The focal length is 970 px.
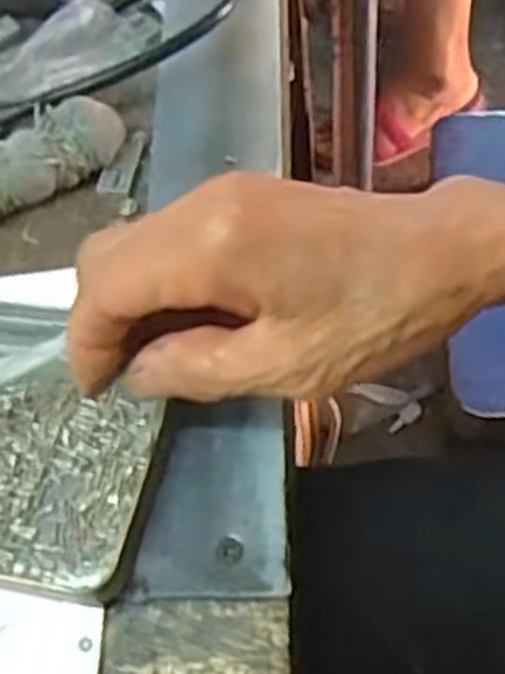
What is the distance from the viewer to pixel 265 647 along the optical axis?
28.0cm

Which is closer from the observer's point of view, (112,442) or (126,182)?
(112,442)

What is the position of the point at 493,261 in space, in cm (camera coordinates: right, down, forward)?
(6.4, -2.0, 25.7)

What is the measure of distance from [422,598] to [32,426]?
151 millimetres

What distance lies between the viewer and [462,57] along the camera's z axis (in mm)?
1230

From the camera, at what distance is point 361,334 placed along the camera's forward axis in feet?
0.826

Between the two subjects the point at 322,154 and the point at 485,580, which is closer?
the point at 485,580

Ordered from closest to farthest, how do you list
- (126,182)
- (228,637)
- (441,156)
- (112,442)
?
1. (228,637)
2. (112,442)
3. (126,182)
4. (441,156)

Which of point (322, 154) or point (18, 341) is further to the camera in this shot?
point (322, 154)

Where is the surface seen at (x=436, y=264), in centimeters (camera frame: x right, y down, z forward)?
(4.8, -1.9, 25.3)

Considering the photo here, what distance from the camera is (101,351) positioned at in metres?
0.276

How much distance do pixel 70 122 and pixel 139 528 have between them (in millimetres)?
166

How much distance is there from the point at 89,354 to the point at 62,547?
0.063 m

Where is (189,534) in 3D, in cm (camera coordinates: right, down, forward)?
(-1.9, 6.0, 29.7)

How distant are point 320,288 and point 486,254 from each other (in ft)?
0.150

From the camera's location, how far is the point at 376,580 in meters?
0.353

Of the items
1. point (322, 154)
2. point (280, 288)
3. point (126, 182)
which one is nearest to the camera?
point (280, 288)

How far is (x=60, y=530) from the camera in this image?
0.298m

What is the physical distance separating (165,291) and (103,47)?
21.1cm

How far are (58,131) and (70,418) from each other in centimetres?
12.1

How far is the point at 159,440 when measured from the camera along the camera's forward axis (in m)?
0.311

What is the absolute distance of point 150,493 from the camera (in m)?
0.303

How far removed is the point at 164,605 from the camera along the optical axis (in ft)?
0.947
